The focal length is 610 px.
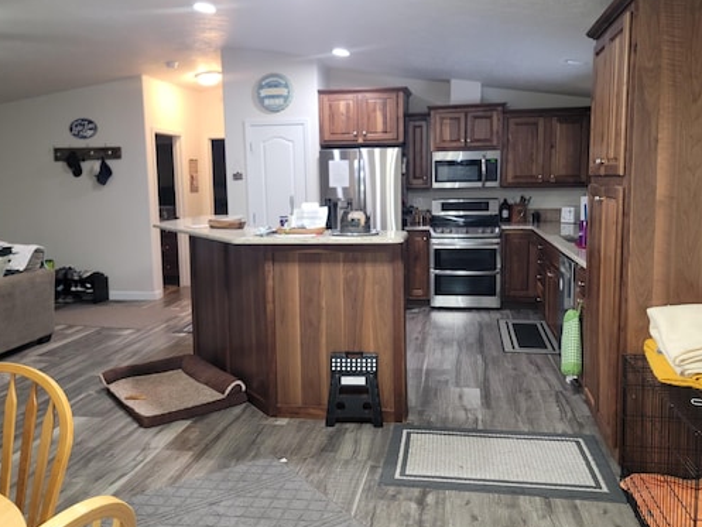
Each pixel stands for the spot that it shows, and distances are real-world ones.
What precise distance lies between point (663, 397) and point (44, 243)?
6906 millimetres

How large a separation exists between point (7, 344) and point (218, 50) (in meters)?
3.37

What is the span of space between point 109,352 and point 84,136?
3228mm

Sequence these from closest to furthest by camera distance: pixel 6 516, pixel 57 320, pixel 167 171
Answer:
pixel 6 516 → pixel 57 320 → pixel 167 171

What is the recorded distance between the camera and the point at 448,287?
6443 mm

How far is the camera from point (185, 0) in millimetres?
4237

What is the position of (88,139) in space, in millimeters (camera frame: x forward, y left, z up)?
(7071, 3053, 1445)

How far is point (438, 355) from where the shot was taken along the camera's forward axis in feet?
15.9

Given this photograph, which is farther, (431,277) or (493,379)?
(431,277)

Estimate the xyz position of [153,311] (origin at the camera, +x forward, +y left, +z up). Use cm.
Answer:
(653, 211, -51)

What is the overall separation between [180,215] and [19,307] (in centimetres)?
300

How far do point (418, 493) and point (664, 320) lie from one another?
1258 mm

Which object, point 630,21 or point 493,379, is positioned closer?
point 630,21

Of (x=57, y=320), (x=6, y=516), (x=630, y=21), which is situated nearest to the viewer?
(x=6, y=516)

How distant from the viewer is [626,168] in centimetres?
269

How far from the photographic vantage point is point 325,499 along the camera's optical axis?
8.78 ft

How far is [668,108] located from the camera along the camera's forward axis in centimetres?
259

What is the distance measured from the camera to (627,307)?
273cm

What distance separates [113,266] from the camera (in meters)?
7.23

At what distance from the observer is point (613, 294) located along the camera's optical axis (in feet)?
9.46

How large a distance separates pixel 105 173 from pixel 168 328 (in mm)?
2344

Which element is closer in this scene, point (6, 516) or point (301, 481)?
point (6, 516)

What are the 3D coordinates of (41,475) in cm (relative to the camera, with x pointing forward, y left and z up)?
(147, 74, -51)
